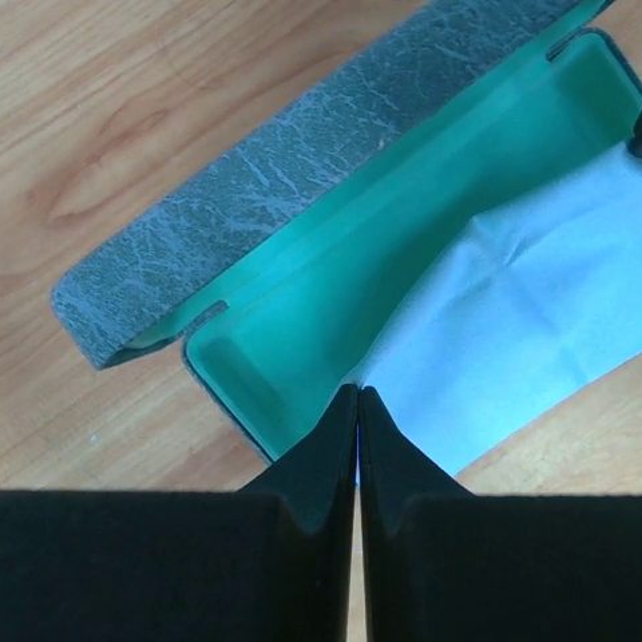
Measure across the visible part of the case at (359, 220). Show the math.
Actual size ≈ 15.8 cm
Edges: (185, 355), (603, 33)
Size in the image = sqrt((603 - 185)^2 + (355 - 33)^2) = 528 px
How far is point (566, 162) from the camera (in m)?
0.184
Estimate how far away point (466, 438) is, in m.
0.178
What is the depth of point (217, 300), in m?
0.164
